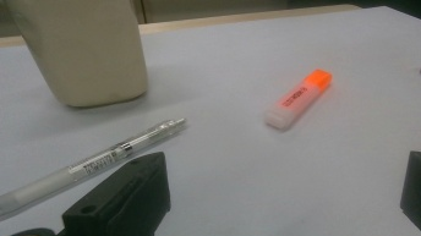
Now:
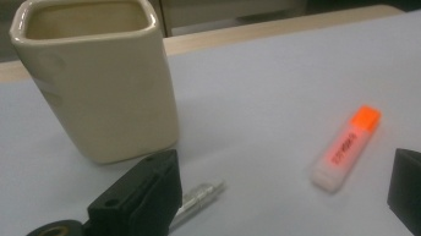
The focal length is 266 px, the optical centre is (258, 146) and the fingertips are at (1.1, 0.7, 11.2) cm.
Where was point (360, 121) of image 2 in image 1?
[312, 79]
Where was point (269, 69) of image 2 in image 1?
[235, 44]
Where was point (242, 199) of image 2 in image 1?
[202, 134]
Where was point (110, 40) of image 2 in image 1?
out of view
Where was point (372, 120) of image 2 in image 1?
[323, 79]
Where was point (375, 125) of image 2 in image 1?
[325, 84]
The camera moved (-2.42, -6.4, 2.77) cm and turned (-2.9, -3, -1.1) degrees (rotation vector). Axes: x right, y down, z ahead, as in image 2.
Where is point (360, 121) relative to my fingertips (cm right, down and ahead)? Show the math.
Match in image 1: (312, 79)
Lens distortion: small
Without the rotation = (312, 79) rotated by (2.9, 3, 1.1) degrees = (329, 65)
Parallax in y = 65 - 121 = -56 px
Pixels from centre = 65 - 146 = -81 px
Depth = (focal length × move down - pixels from centre × move ahead) / parallax = (266 × (-6.4) - (-81) × 2.77) / (-56) = (-1702.4 - (-224.37)) / (-56) = -1478.03 / (-56) = 26.4 cm
Right of the camera = (x - centre x) × depth / focal length = (360 - 258) × 26.4 / 266 = 10.1 cm
Down from the camera = (y - centre y) × depth / focal length = (121 - 146) × 26.4 / 266 = -2.5 cm
From the fingertips = (right, down, depth) - fingertips = (10.1, -2.5, 26.4) - (1.1, 0.7, 11.2) = (9.0, -3.2, 15.2) cm
Between the fingers? no
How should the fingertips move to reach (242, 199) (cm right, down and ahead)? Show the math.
Match in image 1: (202, 134)
Lens distortion: small
Without the rotation = (202, 134) rotated by (2.9, 3, 1.1) degrees = (217, 120)
Parallax in y = 120 - 199 = -79 px
Pixels from centre = 120 - 146 = -26 px
Depth = (focal length × move down - pixels from centre × move ahead) / parallax = (266 × (-6.4) - (-26) × 2.77) / (-79) = (-1702.4 - (-72.02)) / (-79) = -1630.38 / (-79) = 20.6 cm
Right of the camera = (x - centre x) × depth / focal length = (242 - 258) × 20.6 / 266 = -1.2 cm
Down from the camera = (y - centre y) × depth / focal length = (199 - 146) × 20.6 / 266 = 4.1 cm
From the fingertips = (right, down, depth) - fingertips = (-1.2, 4.1, 20.6) - (1.1, 0.7, 11.2) = (-2.3, 3.4, 9.4) cm
Between the fingers? no
